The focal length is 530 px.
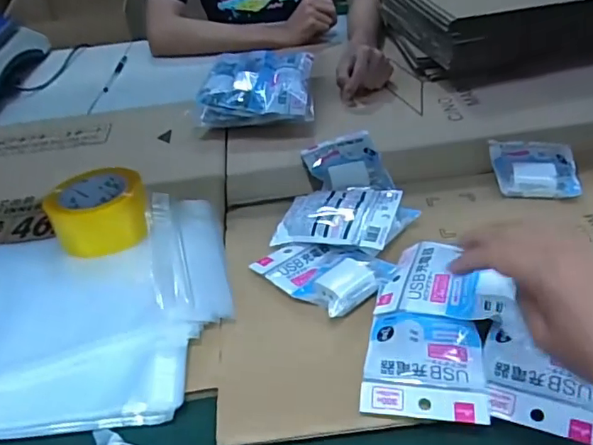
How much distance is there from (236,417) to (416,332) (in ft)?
0.544

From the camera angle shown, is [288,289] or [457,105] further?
[457,105]

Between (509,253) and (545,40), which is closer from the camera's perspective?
(509,253)

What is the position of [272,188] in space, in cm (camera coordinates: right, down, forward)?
(-3.2, -4.4, 69.9)

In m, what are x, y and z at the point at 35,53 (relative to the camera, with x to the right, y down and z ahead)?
(-0.521, -0.338, 1.064)

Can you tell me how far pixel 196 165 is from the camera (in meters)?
0.821

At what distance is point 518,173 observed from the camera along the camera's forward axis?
613mm

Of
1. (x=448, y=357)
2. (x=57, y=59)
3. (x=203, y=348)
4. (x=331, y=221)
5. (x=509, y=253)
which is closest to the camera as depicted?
(x=509, y=253)

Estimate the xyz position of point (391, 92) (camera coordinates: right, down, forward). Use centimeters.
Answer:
(15.0, -20.5, 83.9)

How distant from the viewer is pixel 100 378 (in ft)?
1.531

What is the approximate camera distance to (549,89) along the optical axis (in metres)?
0.820

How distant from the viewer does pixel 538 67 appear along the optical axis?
2.980 feet

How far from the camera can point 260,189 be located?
0.697 meters

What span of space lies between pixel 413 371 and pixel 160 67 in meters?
0.829

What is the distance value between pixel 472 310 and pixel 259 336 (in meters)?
0.190

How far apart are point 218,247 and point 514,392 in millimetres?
327

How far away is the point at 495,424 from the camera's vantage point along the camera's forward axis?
1.341 ft

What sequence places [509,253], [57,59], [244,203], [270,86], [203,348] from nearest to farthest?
[509,253] → [203,348] → [244,203] → [270,86] → [57,59]

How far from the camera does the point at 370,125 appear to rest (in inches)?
30.53

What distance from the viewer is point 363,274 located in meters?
0.512

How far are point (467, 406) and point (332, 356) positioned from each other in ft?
0.393

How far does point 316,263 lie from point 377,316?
10.3cm

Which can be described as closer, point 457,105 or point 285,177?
point 285,177
